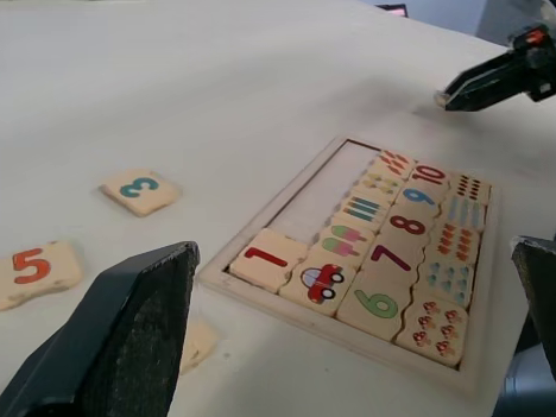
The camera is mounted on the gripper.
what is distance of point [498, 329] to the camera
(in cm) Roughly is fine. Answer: approximately 22cm
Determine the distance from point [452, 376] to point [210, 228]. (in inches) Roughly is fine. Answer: approximately 5in
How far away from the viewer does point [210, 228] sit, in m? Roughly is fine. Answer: approximately 0.26m
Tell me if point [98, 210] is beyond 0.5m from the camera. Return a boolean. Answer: false
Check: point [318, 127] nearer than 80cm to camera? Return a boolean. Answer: true
